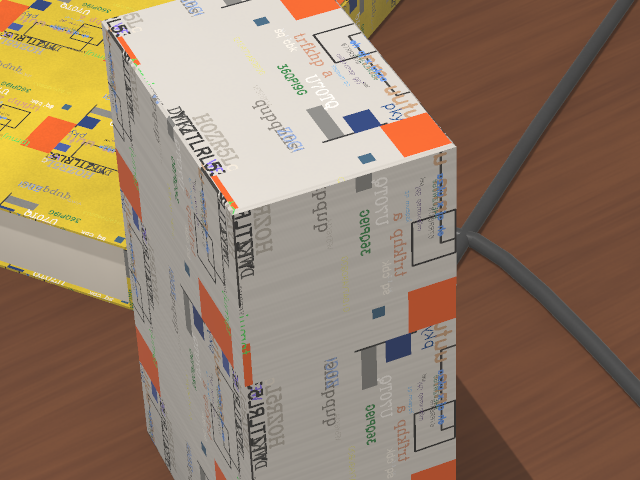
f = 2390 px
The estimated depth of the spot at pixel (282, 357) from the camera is 65.4 cm.
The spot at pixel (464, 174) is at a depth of 89.1 cm.
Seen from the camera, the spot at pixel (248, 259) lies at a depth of 62.7 cm.
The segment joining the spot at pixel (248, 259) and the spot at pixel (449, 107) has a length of 30.9 cm.
